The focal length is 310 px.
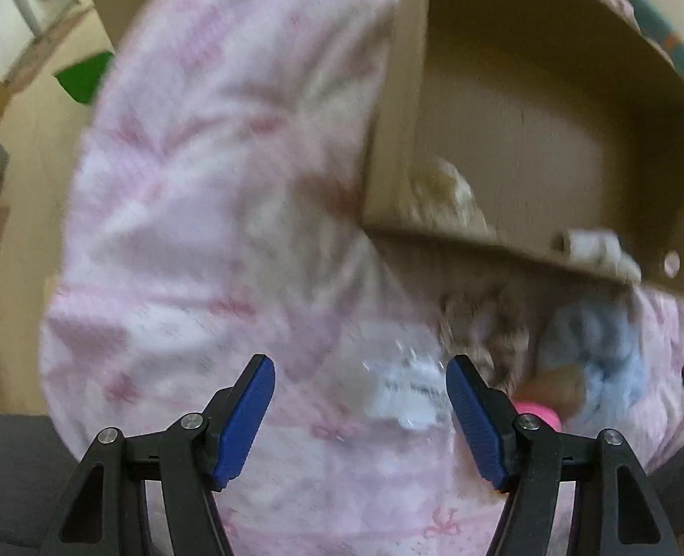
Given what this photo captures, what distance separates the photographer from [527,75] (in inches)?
7.21

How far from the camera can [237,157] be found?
0.570 feet

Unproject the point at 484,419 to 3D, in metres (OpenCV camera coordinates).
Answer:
(0.038, 0.039, 0.073)

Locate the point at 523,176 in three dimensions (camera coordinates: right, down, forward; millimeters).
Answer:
(132, -75, 192)

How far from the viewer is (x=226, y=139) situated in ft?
0.597

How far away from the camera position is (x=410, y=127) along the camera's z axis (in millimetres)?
91

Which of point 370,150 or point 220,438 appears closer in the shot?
point 220,438

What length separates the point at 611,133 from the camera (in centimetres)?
19.0

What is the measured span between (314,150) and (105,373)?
189 millimetres

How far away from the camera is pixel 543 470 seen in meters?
0.049

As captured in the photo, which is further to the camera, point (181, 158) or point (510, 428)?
point (181, 158)

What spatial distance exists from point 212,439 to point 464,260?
16.9 centimetres

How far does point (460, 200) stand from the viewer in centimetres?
15.0

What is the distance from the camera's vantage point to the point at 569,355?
5.99 inches

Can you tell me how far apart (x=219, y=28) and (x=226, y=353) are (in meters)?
0.266

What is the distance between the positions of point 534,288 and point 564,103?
16.8 cm

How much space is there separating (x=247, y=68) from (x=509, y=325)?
0.263m

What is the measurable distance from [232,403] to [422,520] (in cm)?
13.8

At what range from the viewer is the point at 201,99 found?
187mm

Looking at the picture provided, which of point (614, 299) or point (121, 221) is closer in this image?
point (121, 221)

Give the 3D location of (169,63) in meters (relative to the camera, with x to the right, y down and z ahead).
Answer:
(-0.141, -0.170, 0.178)

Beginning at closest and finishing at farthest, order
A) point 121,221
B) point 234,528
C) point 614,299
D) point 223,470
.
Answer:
point 223,470 < point 234,528 < point 121,221 < point 614,299

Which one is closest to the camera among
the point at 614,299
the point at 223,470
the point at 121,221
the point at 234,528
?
the point at 223,470
